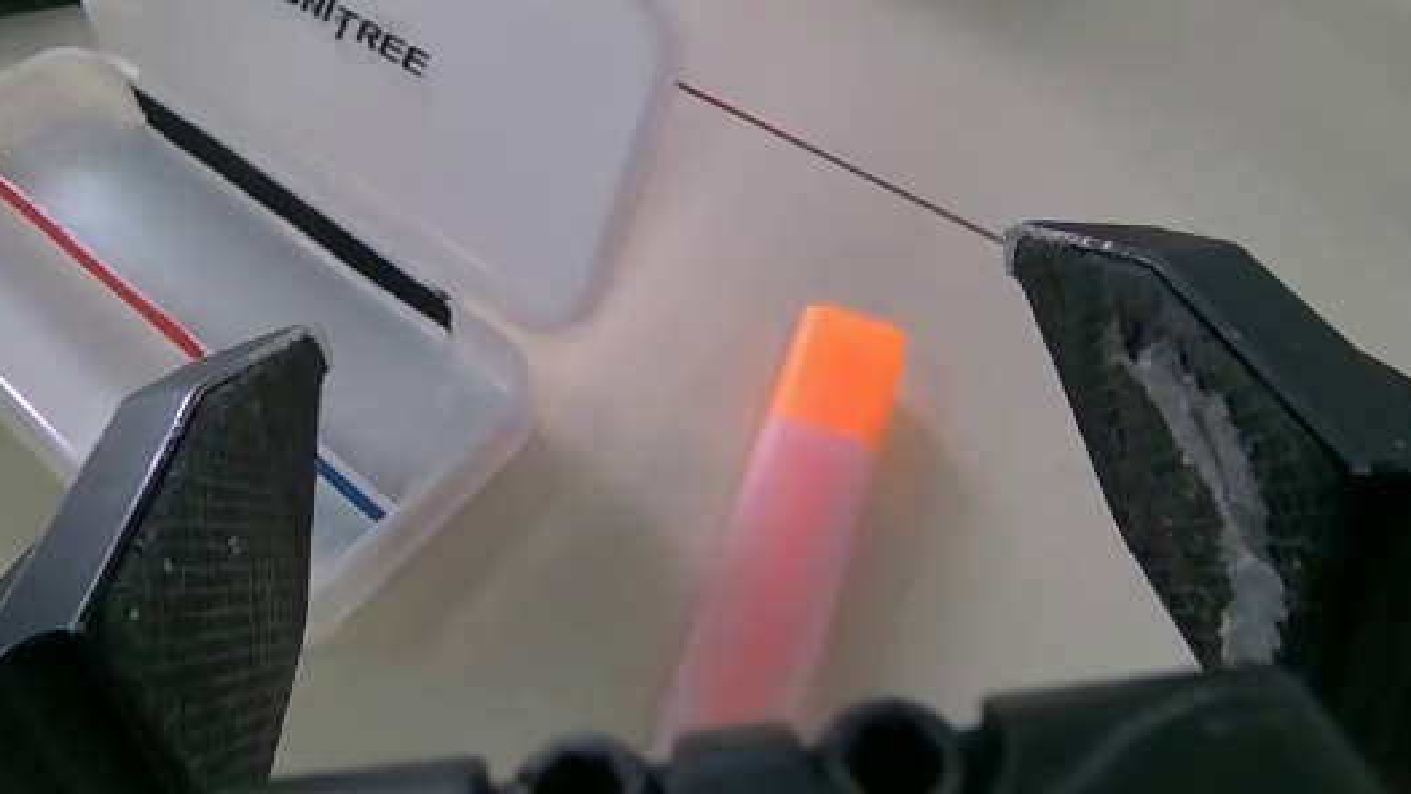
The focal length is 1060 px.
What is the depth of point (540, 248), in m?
0.229
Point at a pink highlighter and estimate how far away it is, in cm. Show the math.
Location: (787, 524)
Endpoints: (734, 509), (851, 548)
Size in pixels = √((851 − 734)² + (548 − 509)²) = 123 px
Actual size ≈ 2.7 cm
Distance from the camera = focal length × actual size / size in pixels = 1060 × 2.7 / 123 = 23.3 cm
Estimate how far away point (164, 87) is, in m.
0.288
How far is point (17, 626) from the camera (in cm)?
6.1
